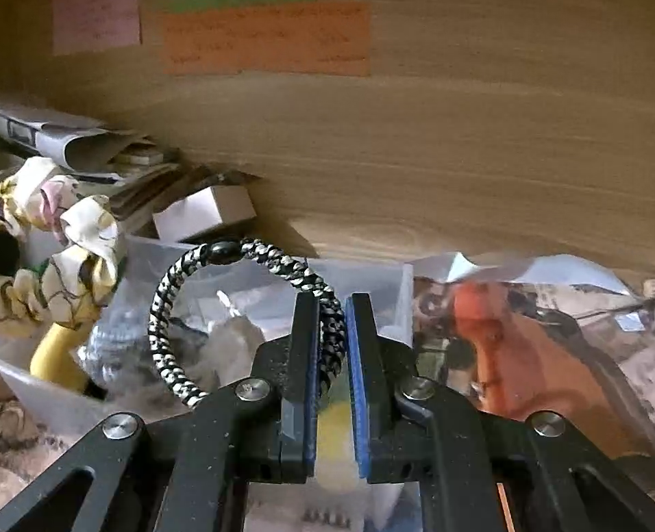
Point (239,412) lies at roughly 3.0in from the camera.
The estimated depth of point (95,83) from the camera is 15.6in.
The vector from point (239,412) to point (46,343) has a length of 8.9in.
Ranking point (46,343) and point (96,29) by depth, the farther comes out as point (96,29).
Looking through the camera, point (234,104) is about 14.6in away.
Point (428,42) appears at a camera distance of 11.6in.
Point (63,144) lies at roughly 11.5in from the camera.
